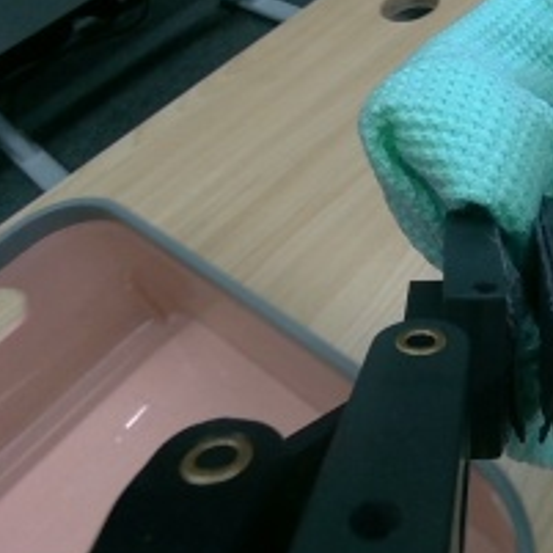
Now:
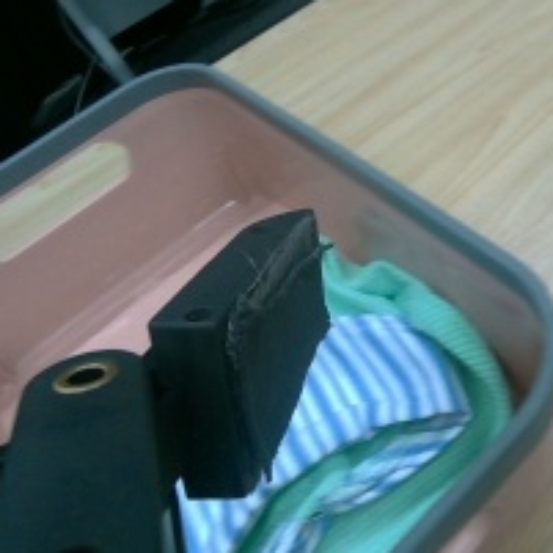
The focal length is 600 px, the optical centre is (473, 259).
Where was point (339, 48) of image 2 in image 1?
[246, 129]
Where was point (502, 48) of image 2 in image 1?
hidden
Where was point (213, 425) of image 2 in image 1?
on the gripper
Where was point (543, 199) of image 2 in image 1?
hidden
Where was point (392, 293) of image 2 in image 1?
hidden
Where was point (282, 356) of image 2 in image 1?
on the gripper
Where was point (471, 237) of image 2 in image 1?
hidden
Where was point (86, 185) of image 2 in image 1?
out of view
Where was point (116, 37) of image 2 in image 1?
out of view
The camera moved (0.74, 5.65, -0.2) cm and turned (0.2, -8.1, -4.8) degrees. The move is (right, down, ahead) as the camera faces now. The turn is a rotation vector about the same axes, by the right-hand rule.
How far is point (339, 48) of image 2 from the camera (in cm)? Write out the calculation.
Same point in image 1: (246, 129)
Lens distortion: small
Without the rotation = (246, 129) rotated by (-0.2, 8.1, 4.8) degrees = (350, 122)
Shift in y = 122 − 48 = 74 px
Pixels from centre = 122 − 259 = -137 px
Depth = (focal length × move down − pixels from centre × move ahead) / shift = (600 × 5.65 − (-137) × (-0.2)) / 74 = (3390 − 27.4) / 74 = 3362.6 / 74 = 45.4 cm
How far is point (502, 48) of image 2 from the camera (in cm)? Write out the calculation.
Same point in image 1: hidden, so can't triangulate
Estimated depth ≈ 40.5 cm
